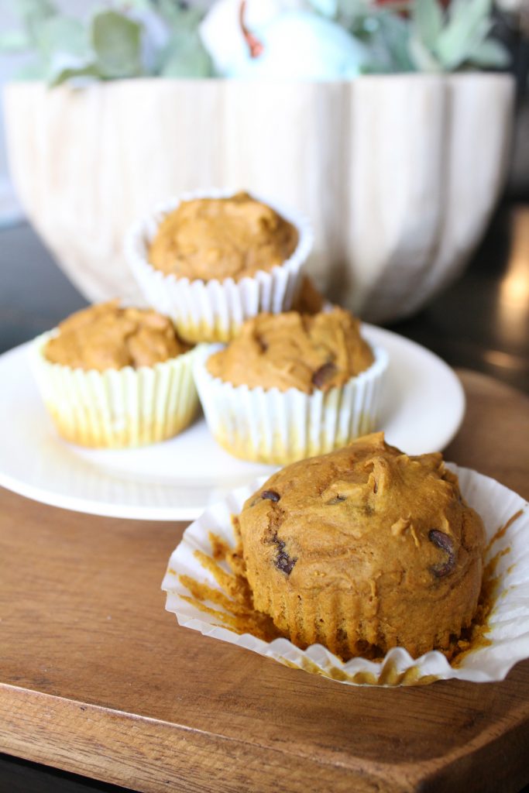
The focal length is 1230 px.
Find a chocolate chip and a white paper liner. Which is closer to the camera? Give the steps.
Chocolate chip: pixel (445, 547), depth ≈ 32.9 cm
White paper liner: pixel (289, 414), depth ≈ 43.4 cm
Comparison: 32.9 < 43.4
Closer: chocolate chip
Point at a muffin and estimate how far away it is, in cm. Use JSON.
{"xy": [364, 552], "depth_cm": 32.6}
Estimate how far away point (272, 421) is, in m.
0.438
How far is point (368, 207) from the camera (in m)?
0.575
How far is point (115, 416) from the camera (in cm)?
45.9
